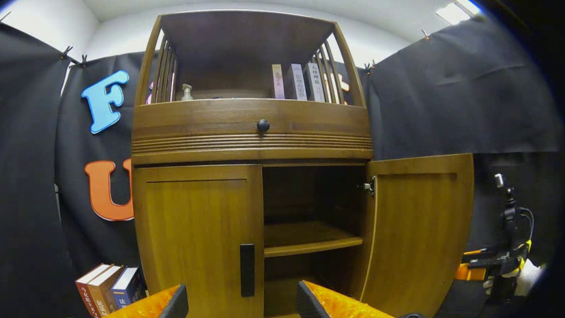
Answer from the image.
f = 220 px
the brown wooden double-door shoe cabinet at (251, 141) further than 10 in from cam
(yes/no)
yes
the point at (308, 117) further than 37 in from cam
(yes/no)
no
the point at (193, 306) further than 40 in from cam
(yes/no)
no
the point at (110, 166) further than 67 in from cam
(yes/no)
no
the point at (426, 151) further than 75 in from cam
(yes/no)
no
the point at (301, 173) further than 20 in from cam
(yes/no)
yes
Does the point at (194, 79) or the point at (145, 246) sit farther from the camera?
point at (194, 79)
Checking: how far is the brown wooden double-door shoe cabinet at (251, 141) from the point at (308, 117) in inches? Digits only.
5.6
